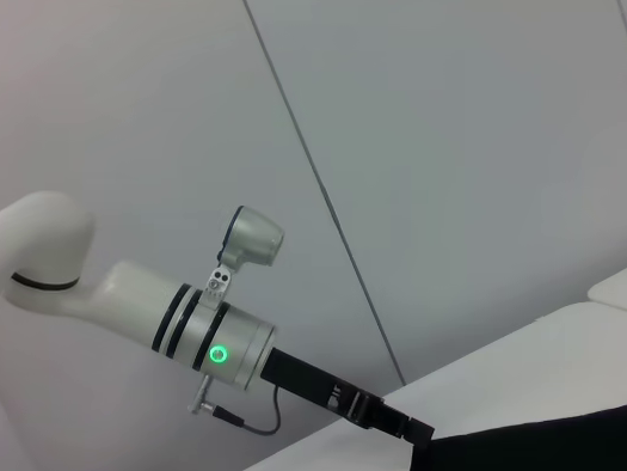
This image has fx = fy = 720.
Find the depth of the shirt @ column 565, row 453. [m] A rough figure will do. About 0.53 metres from the camera.
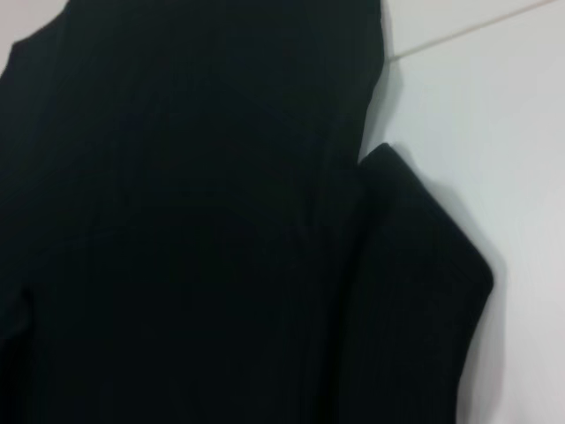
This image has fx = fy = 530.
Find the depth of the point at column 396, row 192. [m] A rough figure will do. About 0.29 metres from the camera.
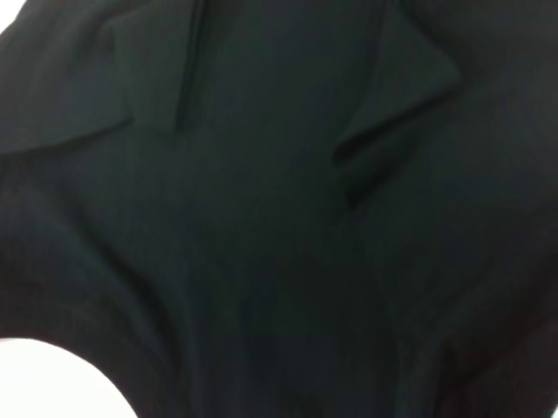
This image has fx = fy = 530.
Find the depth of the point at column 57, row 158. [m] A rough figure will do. About 0.35 metres from the camera.
